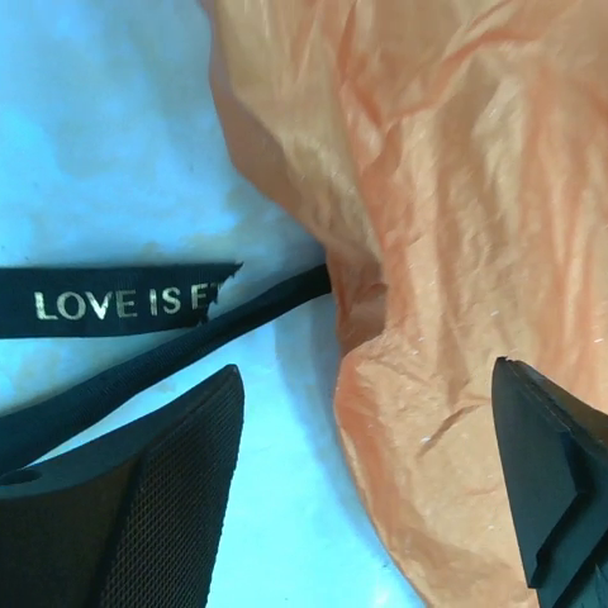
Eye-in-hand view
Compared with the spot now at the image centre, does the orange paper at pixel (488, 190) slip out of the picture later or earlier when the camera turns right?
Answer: Later
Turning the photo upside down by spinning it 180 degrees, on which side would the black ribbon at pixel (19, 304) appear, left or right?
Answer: Right
